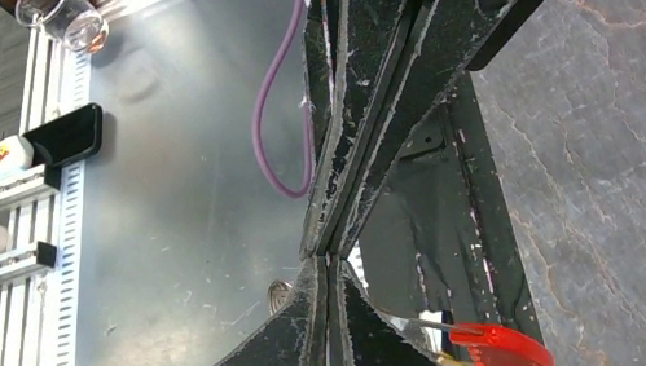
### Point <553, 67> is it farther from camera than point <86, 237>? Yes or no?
No.

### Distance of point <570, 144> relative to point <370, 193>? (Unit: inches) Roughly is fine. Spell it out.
Seventeen inches.

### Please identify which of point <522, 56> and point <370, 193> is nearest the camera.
Point <370, 193>.

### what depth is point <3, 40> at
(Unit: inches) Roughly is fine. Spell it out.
Ninety-three inches.

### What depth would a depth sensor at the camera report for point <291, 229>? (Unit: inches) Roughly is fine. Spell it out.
Twenty-three inches.

